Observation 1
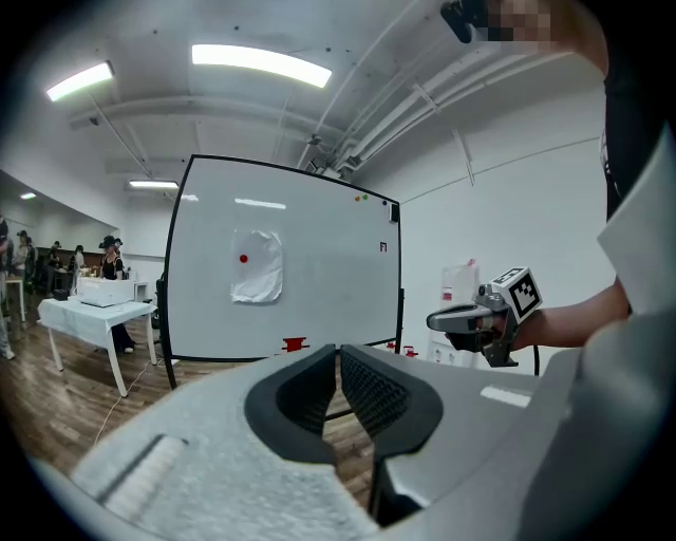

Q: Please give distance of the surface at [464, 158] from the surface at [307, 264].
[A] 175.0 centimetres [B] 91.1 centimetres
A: A
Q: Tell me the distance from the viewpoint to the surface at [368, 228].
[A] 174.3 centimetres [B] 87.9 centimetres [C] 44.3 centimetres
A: B
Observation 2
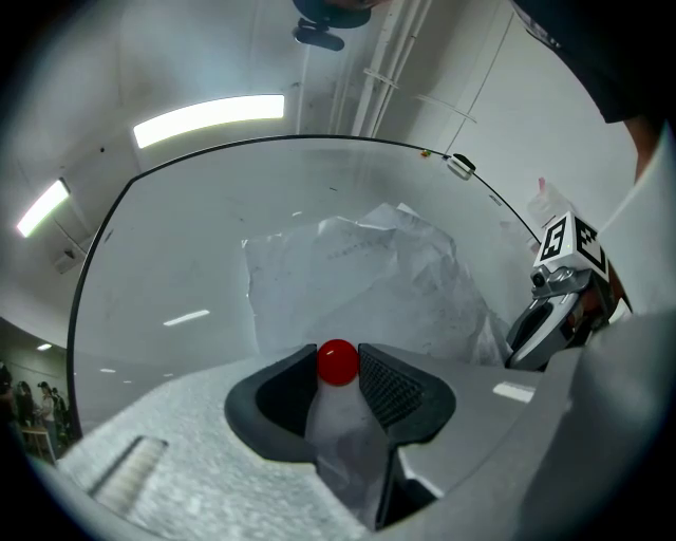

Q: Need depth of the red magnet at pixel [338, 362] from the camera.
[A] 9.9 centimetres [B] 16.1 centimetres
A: A
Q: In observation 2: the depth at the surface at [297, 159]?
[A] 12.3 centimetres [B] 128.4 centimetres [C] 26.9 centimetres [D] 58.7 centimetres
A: C
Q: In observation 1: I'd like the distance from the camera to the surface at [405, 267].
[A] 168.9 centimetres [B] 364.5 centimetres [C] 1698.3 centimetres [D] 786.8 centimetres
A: A
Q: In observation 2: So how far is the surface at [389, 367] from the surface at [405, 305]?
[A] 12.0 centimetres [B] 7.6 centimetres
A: B
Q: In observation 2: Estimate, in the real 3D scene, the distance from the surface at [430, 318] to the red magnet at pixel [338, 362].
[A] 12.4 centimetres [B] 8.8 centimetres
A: B
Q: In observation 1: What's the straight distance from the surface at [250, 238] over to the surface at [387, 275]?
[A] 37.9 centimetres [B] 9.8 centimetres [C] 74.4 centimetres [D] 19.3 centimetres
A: C
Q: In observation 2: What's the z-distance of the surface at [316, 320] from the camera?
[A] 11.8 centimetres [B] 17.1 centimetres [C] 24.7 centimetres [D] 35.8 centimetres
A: A
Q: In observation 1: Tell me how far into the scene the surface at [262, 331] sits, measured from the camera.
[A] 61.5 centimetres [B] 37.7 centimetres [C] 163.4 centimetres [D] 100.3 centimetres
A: A
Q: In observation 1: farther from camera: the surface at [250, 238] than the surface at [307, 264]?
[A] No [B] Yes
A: A
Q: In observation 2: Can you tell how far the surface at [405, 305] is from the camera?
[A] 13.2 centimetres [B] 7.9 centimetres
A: A
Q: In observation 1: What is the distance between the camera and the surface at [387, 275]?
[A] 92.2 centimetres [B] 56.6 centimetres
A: A
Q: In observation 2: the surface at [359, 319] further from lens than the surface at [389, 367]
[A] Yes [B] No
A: A
